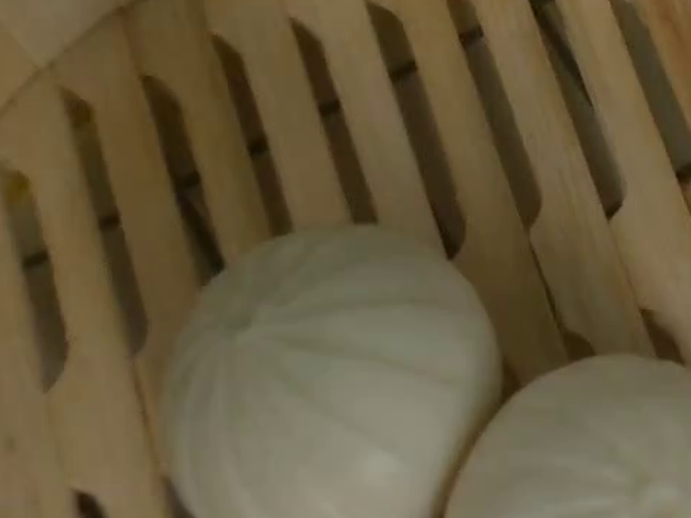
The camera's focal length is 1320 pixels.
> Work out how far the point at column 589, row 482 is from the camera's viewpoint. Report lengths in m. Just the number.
0.180
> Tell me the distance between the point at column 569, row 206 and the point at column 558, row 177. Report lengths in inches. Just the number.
0.2
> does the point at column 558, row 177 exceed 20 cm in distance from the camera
yes
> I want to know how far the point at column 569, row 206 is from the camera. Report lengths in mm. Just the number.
236
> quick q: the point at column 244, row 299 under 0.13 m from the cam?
no
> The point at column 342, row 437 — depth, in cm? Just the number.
18.8
